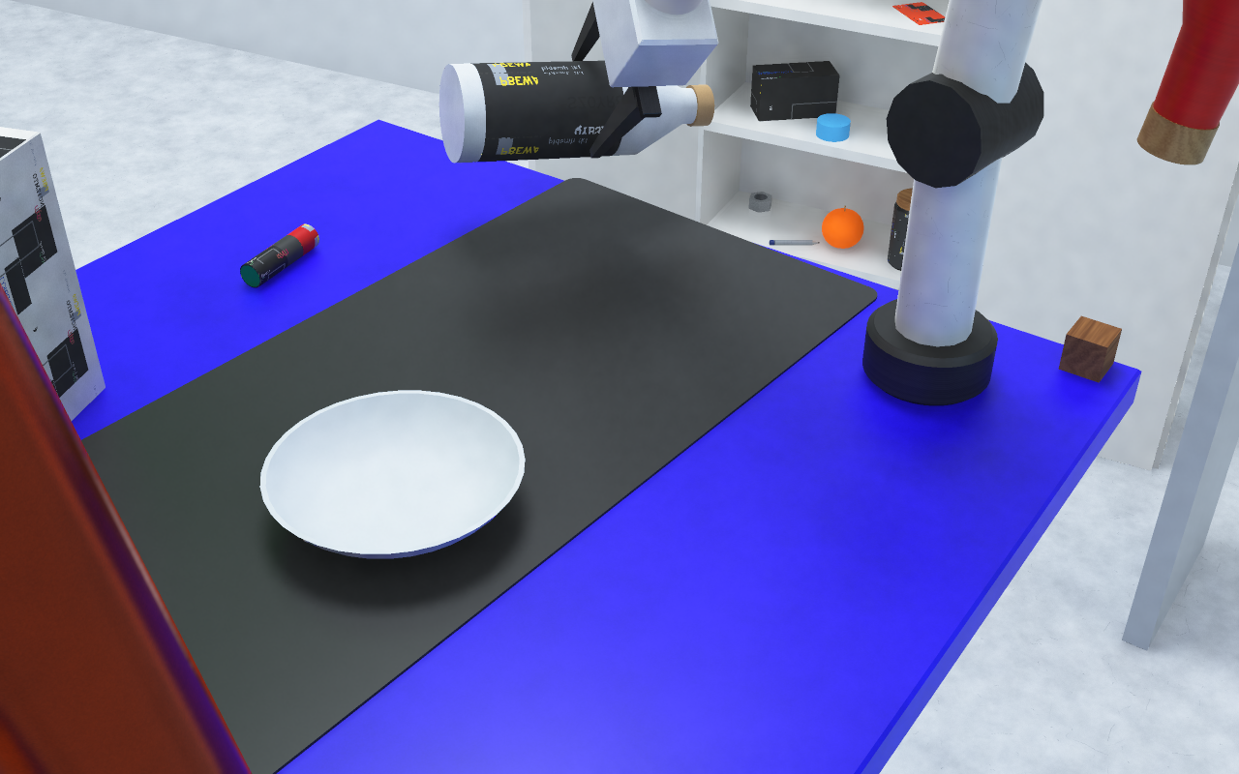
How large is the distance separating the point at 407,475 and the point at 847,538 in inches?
9.69

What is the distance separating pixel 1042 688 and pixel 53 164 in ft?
8.041

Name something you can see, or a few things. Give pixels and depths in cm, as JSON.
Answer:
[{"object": "bowl", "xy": [392, 473], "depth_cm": 78.6}, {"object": "bottle", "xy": [549, 110], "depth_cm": 95.8}]

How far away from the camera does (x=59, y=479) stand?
0.881 feet

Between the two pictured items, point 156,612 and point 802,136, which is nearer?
point 156,612

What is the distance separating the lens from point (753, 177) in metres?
2.567

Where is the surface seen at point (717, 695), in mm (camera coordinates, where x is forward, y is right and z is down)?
(660, 46, 146)

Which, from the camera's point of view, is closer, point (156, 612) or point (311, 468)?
point (156, 612)

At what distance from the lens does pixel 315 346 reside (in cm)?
89.8

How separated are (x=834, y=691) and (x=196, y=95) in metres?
3.205

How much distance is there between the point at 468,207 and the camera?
105.8 cm

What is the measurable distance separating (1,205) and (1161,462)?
1997 mm

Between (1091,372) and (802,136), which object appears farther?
(802,136)

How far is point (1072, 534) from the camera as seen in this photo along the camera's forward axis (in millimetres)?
2159

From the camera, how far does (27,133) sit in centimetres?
76.1

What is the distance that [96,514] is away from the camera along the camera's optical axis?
28.2 centimetres

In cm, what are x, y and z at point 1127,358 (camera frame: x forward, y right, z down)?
(219.9, 79.9, -4.5)

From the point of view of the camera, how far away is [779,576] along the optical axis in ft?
2.384
